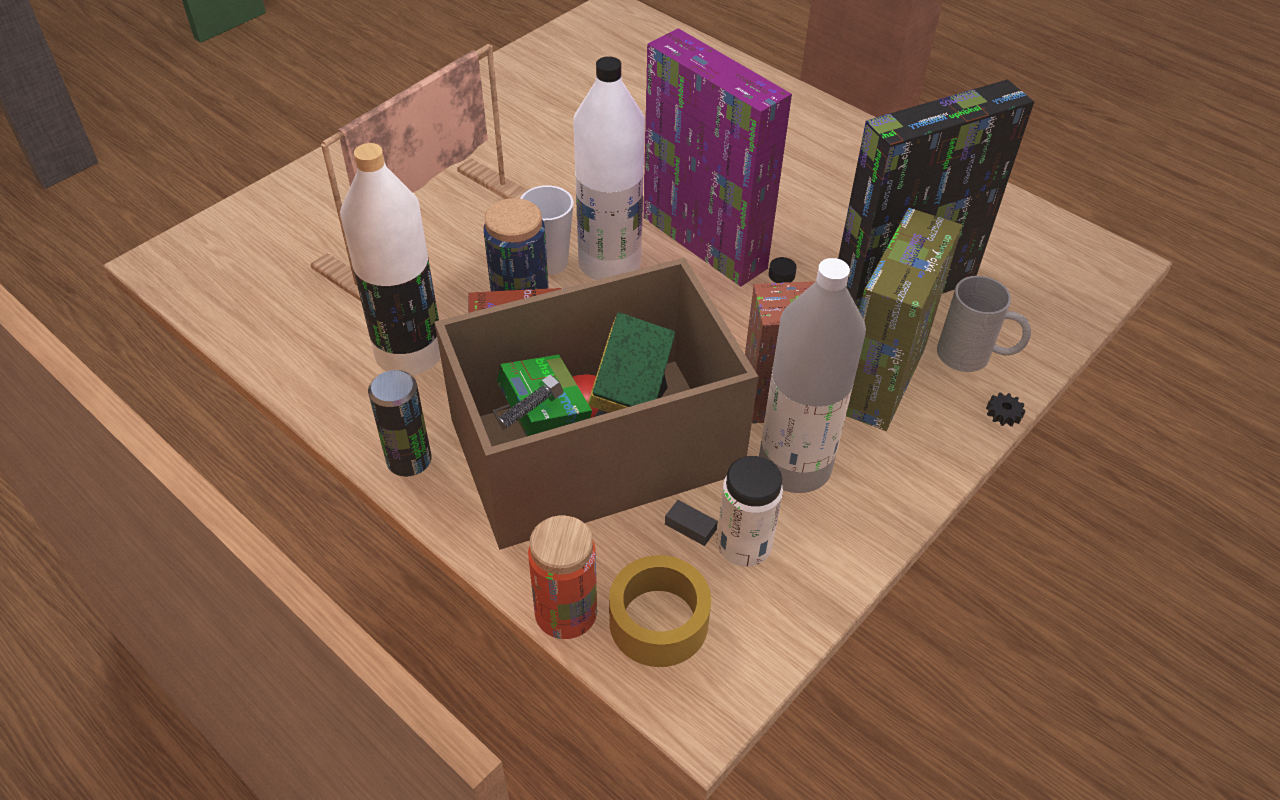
<question>If you measured straight from the mug seen at column 975, row 328 to the cap seen at column 782, row 270 with a ruler, what would you get?</question>
<answer>1 foot</answer>
<question>Guess how far the cap seen at column 782, row 270 is from the lens.
1) 10 feet
2) 19 feet
3) 3 feet
4) 5 feet</question>
<answer>4</answer>
<question>Verify: the mug seen at column 975, row 328 has smaller depth from the camera than point column 998, row 788.
1) Yes
2) No</question>
<answer>1</answer>
<question>Is distance camera to point column 610, row 100 smaller than 10 feet?
1) No
2) Yes</question>
<answer>2</answer>
